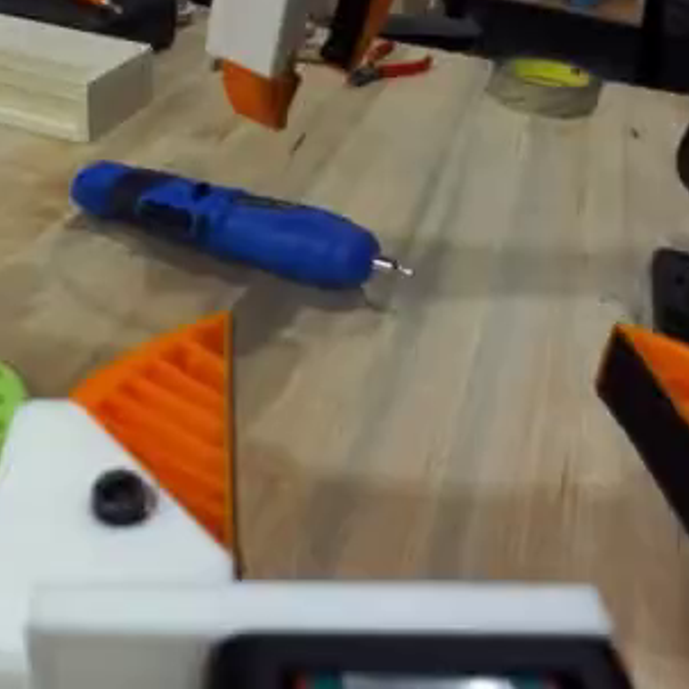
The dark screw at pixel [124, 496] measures 1.1 centimeters across.
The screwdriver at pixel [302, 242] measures 4.1 centimeters across.
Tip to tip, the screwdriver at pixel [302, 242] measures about 21.7 centimeters.
